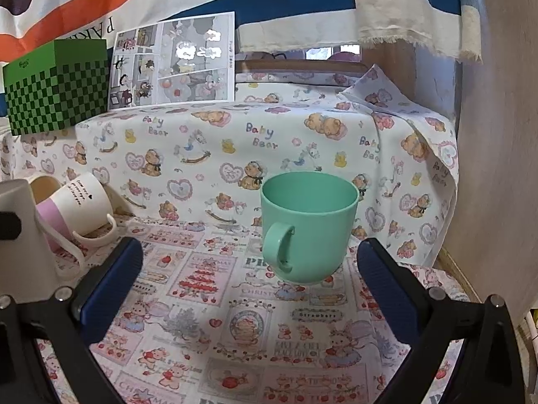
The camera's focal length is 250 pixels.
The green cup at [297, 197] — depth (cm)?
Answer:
roughly 27.2 cm
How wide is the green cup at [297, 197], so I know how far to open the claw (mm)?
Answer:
roughly 76 mm
